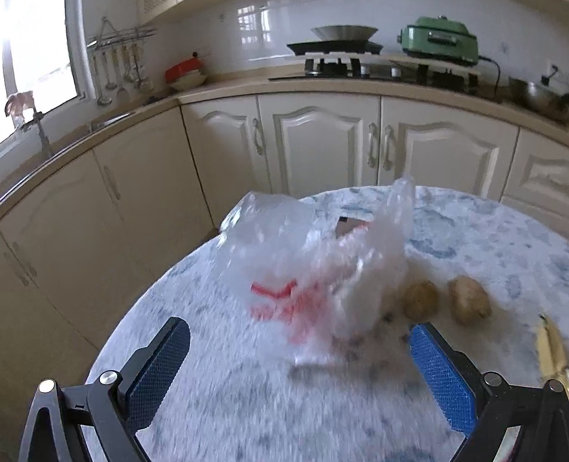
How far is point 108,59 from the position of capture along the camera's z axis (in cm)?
105.4

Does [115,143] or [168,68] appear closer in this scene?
[115,143]

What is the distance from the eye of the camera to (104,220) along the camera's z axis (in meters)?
0.841

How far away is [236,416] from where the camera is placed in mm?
138

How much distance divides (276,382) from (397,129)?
72.7cm

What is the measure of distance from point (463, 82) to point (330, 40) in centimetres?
48.6

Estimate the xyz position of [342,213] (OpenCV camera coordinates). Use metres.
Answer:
(0.065, -0.020, 0.295)

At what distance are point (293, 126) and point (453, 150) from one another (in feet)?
1.662

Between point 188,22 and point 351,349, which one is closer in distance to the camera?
point 351,349

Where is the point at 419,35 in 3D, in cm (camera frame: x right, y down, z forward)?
(38.0, -57.4, 55.2)

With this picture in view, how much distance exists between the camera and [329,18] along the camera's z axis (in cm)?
99.3

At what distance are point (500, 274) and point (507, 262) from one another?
0.080 feet

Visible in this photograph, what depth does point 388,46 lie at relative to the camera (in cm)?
95.7

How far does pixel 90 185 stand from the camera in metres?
0.759

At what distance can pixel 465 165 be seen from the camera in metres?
0.626

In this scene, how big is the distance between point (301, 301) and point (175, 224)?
1.141m

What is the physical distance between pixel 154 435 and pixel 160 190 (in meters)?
1.072

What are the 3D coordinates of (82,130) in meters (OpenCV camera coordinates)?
(-1.060, -0.534, 1.035)

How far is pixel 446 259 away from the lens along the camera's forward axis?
0.729 feet

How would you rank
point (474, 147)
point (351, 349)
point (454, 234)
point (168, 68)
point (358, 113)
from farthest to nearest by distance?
point (168, 68) → point (358, 113) → point (474, 147) → point (454, 234) → point (351, 349)

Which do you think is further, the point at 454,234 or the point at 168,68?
the point at 168,68

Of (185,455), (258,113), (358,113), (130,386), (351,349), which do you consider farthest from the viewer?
(258,113)

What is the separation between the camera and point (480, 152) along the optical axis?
22.82 inches
